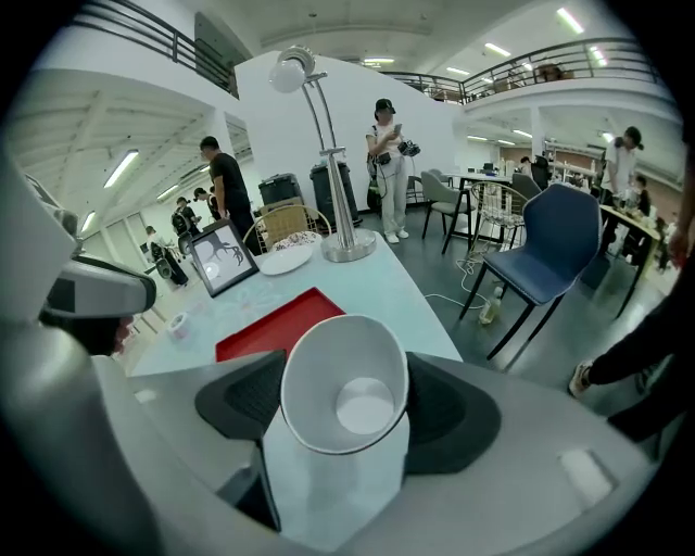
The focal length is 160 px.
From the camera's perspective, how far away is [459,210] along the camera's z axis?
127.4 centimetres

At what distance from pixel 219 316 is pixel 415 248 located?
176.9 centimetres

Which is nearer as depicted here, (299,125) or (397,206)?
(397,206)

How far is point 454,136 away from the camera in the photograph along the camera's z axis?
224.6cm

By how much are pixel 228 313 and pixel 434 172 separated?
3.55m

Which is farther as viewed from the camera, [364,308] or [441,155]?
[441,155]

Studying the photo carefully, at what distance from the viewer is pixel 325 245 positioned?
1.416ft

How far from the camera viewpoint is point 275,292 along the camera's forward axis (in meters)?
0.33

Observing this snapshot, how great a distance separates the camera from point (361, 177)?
104.34 inches

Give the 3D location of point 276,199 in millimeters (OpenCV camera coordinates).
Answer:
(-1055, -1148, 2285)

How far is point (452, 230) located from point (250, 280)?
1725 mm

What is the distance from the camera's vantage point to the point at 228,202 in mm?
1383

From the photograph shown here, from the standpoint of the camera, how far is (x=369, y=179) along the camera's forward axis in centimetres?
267.7

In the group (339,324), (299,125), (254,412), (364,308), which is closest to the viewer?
(254,412)

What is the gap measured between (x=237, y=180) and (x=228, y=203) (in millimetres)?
251

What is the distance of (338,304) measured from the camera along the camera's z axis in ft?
0.89

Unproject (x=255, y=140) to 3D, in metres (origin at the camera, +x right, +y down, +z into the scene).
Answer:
(-1.590, -2.374, 2.229)

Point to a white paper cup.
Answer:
(345, 383)
